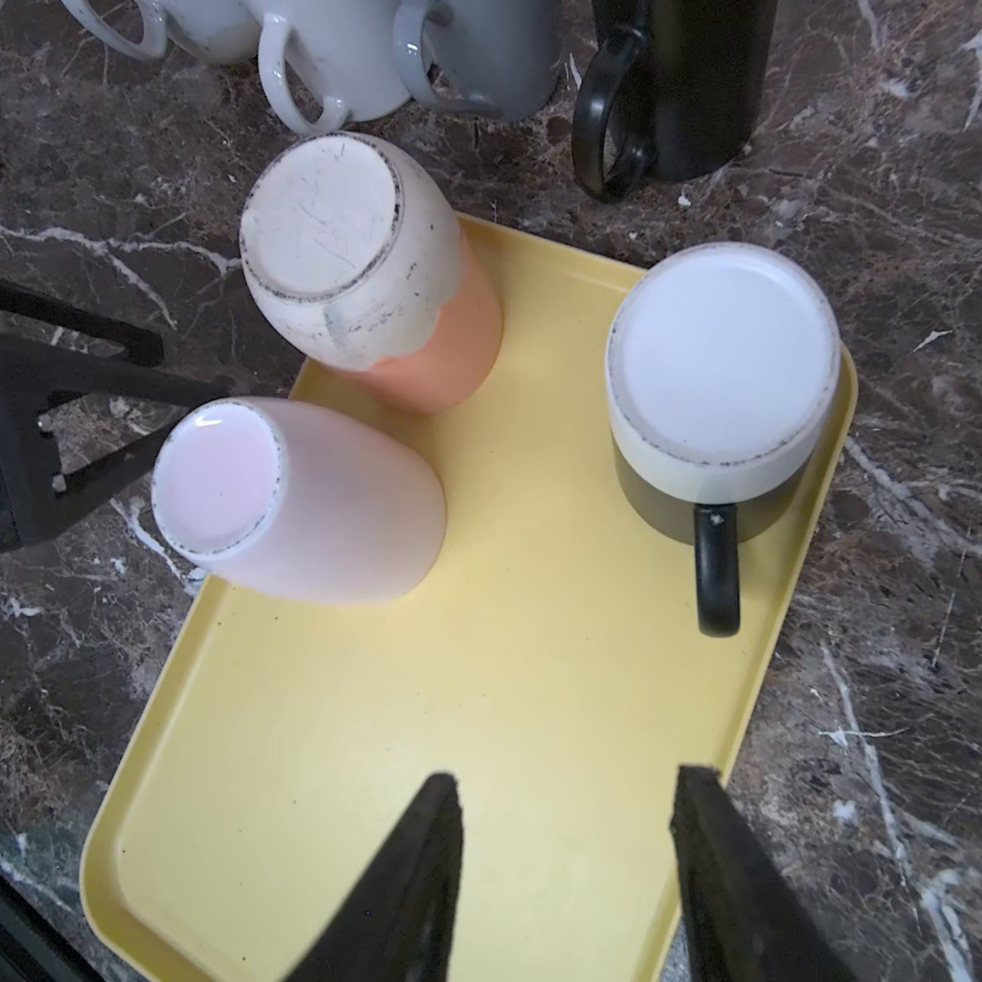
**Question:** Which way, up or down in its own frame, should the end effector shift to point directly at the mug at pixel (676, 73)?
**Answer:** up

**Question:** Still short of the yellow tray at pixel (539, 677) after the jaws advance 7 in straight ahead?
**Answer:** no

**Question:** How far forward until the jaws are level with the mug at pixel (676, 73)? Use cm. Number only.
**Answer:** 21.7

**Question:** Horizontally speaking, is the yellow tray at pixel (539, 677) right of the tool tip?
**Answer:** no

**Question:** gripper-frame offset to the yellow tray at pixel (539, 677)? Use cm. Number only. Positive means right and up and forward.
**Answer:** [-1.1, -10.3, 13.0]

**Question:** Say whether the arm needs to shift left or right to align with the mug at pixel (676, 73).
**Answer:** right

